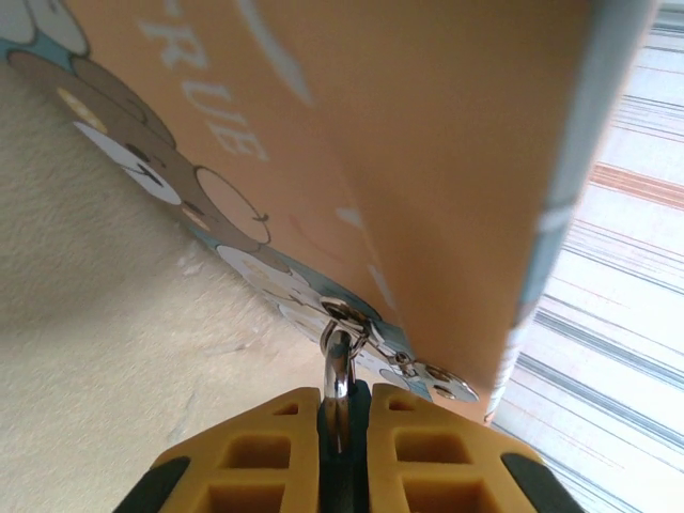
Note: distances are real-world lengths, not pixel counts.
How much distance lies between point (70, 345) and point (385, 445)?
75mm

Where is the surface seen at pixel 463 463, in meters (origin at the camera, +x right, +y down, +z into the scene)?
(0.021, 0.034, 0.068)

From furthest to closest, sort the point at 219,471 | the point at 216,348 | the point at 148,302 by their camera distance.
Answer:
the point at 216,348, the point at 148,302, the point at 219,471

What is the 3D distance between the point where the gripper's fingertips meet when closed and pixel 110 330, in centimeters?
5.9

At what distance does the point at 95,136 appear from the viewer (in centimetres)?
7.5

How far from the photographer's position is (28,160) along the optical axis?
0.240ft

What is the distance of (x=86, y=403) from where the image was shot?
0.343 ft

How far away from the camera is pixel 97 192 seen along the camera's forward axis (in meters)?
0.085

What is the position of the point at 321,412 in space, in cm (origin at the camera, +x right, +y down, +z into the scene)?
(-0.3, 3.0, 7.9)

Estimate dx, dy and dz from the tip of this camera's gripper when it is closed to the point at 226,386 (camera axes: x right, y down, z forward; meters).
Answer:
(-0.042, 0.014, 0.058)

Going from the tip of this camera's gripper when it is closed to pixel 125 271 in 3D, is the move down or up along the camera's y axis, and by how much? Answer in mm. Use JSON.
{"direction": "up", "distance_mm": 30}

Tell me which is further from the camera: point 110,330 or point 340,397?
point 110,330

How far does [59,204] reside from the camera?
8.0cm

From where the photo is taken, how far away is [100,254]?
0.092 meters

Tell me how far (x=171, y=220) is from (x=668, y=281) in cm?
67.1

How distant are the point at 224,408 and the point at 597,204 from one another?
63.1 centimetres

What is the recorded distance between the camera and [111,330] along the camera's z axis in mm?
102

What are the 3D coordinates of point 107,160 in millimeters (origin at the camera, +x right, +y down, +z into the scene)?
(-47, -19, 84)

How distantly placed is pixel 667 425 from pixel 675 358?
0.292 ft

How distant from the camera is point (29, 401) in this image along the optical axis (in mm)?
92

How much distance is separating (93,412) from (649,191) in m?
0.700

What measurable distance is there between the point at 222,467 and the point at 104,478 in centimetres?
8.0

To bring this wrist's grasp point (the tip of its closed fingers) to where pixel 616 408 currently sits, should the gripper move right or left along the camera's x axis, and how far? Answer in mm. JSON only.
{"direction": "right", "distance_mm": 384}

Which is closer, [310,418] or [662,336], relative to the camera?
[310,418]

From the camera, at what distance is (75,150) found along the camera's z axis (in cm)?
7.8

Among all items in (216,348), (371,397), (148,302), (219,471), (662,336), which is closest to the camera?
(219,471)

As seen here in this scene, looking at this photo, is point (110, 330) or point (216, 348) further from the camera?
point (216, 348)
